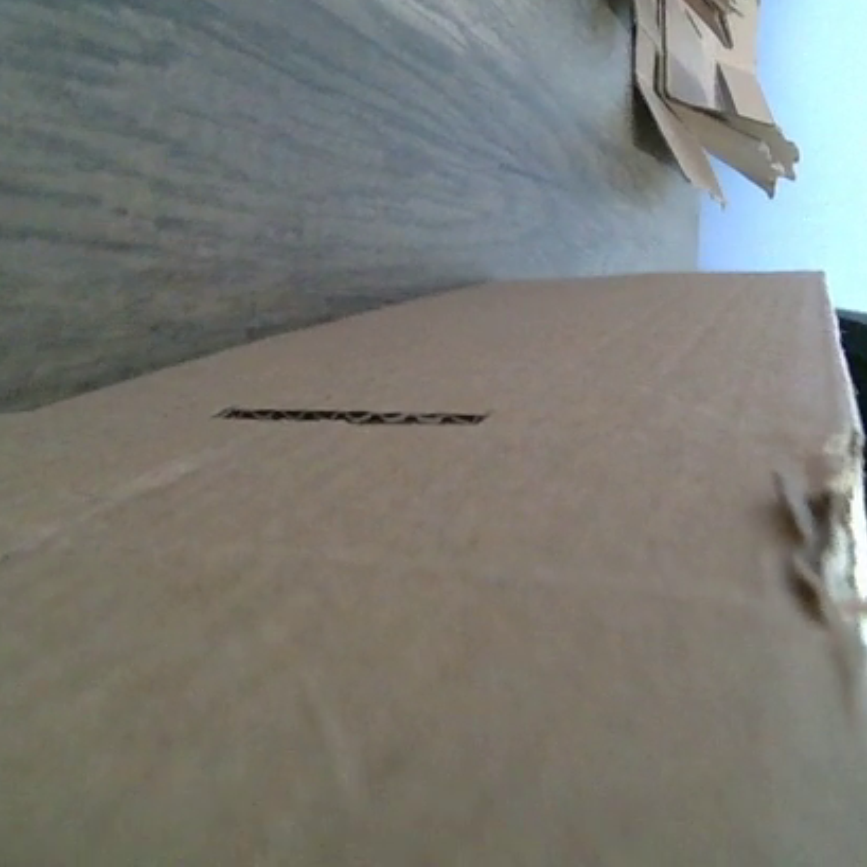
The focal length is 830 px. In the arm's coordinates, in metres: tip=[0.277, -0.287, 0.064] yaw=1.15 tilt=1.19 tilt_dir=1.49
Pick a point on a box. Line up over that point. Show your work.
Box: pixel (473, 575)
Spot straight below the gripper: (86, 595)
Offset right in the image ≈ -0.028 m, after correcting for the viewing angle (in raw pixels, the point is right of the landing spot)
Offset up in the image ≈ 0.023 m
Image right, in the arm's axes = (cos(yaw), sin(yaw)) = (cos(1.15), sin(1.15)) = (0.408, 0.913)
Image up, in the arm's axes = (-sin(yaw), cos(yaw)) = (-0.913, 0.408)
Move = offset right * image right + offset up * image up = -0.028 * (0.408, 0.913) + 0.023 * (-0.913, 0.408) = (-0.032, -0.016) m
Target = tip + move = (0.277, -0.287) + (-0.032, -0.016) = (0.245, -0.303) m
Distance to move = sqrt((-0.032)^2 + (-0.016)^2) = 0.036 m
Already lined up (within 0.02 m)? 0.036 >= 0.02, so no
